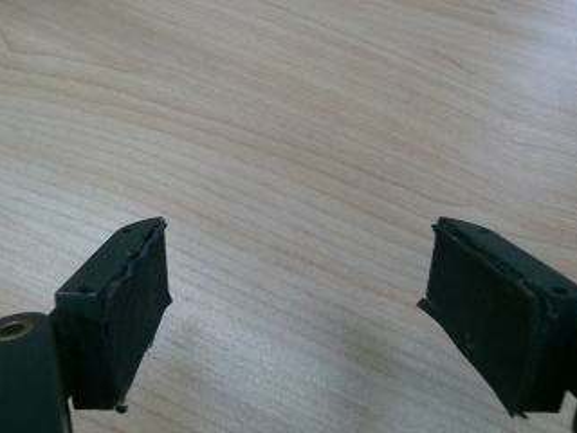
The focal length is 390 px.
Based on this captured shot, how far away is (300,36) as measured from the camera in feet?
0.689

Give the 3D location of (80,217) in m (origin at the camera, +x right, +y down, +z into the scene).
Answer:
(-0.077, 0.000, 0.140)

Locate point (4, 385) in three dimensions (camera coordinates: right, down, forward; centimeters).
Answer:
(-3.9, 2.3, 5.1)

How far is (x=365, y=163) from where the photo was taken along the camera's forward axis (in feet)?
0.549

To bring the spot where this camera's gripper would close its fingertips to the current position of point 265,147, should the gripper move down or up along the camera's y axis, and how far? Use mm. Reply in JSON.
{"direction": "up", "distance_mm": 36}

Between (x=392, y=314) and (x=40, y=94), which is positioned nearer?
(x=392, y=314)

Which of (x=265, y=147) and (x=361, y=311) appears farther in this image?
(x=265, y=147)

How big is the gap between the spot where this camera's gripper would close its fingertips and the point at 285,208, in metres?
0.040

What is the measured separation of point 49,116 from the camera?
16.4 centimetres

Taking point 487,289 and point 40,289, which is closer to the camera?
point 487,289

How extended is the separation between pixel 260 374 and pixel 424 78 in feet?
0.534

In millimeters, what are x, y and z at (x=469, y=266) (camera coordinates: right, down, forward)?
(37, 10, 82)

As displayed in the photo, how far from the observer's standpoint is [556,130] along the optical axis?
190 millimetres

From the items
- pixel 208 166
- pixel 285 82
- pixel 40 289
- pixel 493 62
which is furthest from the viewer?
pixel 493 62

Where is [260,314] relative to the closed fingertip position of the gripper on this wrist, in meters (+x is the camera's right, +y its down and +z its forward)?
(-0.011, 0.026, 0.015)

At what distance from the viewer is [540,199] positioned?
6.55 inches

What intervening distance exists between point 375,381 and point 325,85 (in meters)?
0.134

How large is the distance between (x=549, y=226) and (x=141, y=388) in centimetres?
16.0

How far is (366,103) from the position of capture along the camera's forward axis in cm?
18.7

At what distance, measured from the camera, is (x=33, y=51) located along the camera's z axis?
7.27 inches

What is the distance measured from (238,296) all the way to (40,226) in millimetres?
77

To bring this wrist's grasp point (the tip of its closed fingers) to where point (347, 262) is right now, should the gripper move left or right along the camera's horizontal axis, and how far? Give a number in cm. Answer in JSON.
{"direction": "right", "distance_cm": 1.9}

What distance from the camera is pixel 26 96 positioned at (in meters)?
0.169

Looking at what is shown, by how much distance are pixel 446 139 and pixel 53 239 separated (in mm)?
166

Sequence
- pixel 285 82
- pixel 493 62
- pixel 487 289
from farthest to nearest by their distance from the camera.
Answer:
pixel 493 62
pixel 285 82
pixel 487 289

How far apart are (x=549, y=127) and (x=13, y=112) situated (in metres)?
0.244

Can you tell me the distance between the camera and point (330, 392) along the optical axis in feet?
0.387
